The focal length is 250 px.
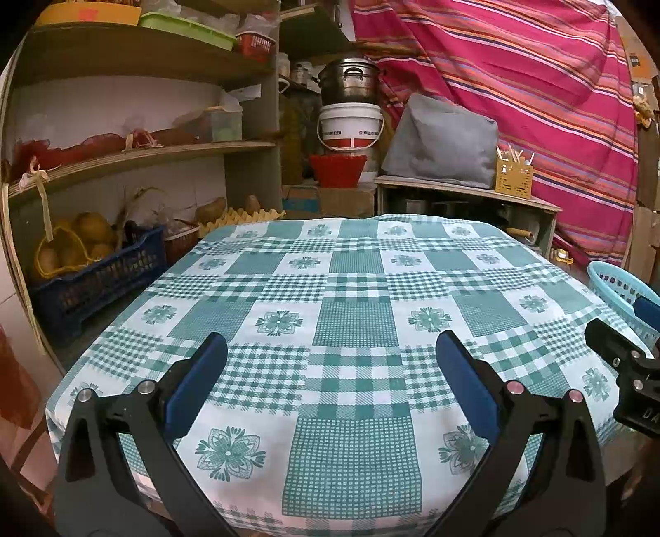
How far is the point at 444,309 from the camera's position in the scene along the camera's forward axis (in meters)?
0.27

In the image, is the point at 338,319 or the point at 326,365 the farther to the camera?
the point at 338,319

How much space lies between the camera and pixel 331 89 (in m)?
0.96

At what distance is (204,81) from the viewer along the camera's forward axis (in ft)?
2.23

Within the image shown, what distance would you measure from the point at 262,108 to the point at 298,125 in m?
0.27

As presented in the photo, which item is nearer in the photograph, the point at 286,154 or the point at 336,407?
the point at 336,407

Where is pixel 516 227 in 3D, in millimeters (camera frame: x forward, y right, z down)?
(870, 797, -151)

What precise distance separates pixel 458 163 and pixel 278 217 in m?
0.72

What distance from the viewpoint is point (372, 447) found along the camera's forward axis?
12.9 centimetres

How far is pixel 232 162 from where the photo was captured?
0.93 m

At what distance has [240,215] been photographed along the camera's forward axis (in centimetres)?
90.7

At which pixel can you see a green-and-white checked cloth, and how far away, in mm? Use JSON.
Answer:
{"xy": [351, 289], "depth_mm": 320}

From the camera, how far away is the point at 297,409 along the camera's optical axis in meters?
0.16

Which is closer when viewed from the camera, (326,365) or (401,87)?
(326,365)

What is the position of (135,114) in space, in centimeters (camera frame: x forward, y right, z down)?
(48.8, -57.3, -43.8)

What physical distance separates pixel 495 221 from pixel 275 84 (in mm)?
1016

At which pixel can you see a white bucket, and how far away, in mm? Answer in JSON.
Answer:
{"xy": [351, 119], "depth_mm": 988}

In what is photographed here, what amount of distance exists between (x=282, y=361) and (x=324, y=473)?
0.11 meters

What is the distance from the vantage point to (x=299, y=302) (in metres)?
0.29
